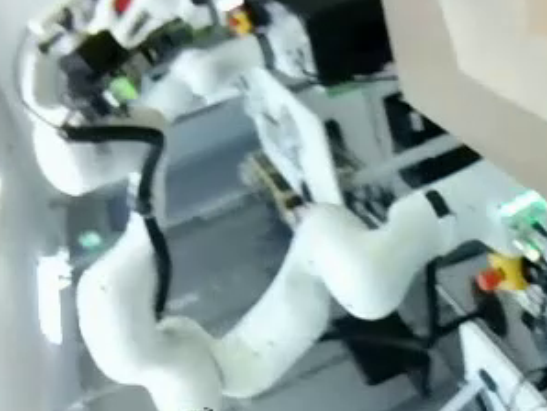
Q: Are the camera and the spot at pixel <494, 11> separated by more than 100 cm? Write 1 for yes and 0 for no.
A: 0
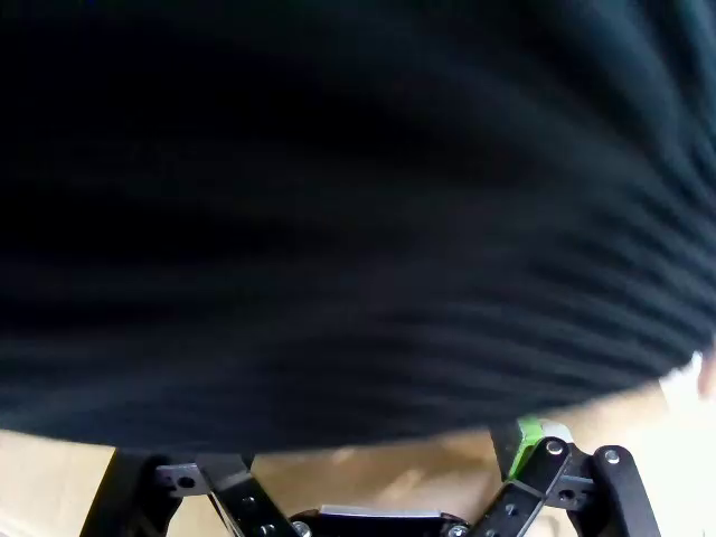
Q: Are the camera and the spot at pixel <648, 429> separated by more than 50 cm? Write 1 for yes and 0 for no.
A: 0
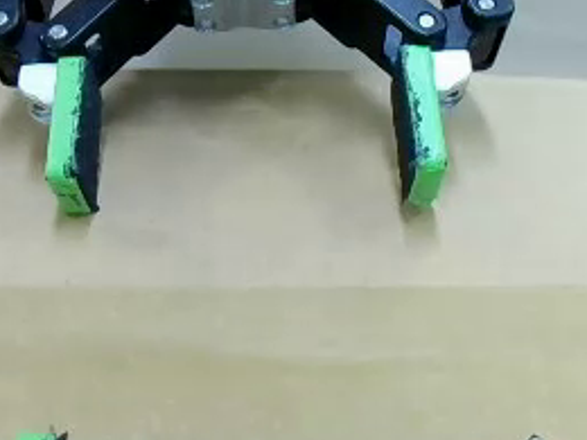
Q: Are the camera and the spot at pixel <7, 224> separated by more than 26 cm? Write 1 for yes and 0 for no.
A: 0
